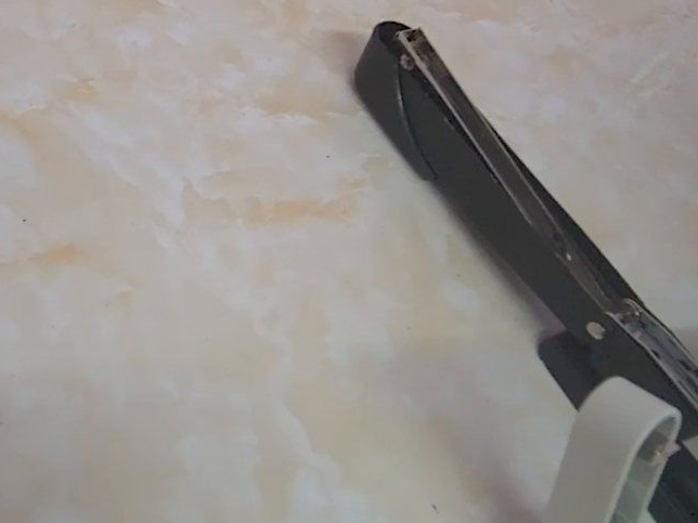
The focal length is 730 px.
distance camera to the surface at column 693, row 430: 11.4 in
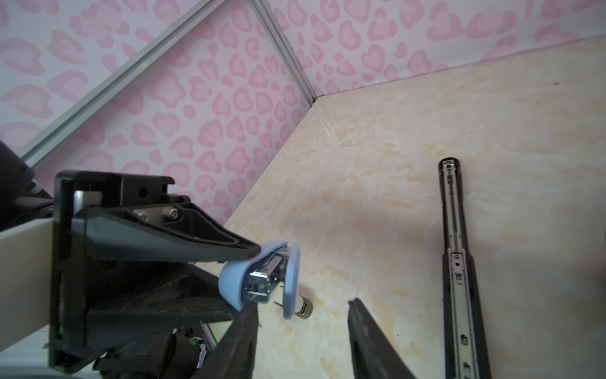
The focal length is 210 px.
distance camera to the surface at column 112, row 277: 4.6 in
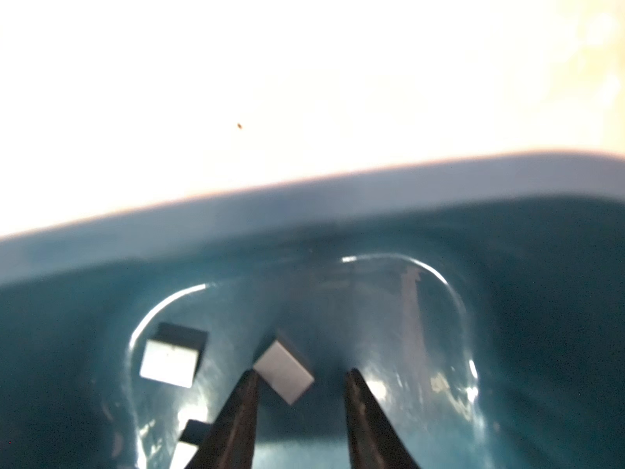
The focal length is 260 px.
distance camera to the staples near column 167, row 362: 3.4 in
